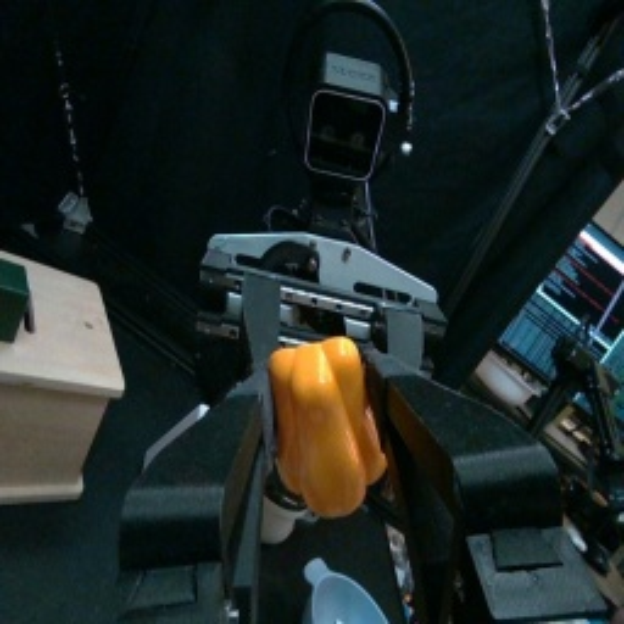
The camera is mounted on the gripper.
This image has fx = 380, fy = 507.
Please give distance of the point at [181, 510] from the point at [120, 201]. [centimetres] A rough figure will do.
82 centimetres
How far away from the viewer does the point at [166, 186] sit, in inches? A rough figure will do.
30 inches
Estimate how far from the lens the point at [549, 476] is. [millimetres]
72 millimetres
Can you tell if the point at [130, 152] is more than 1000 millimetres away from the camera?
No
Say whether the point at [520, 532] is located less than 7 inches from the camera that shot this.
Yes
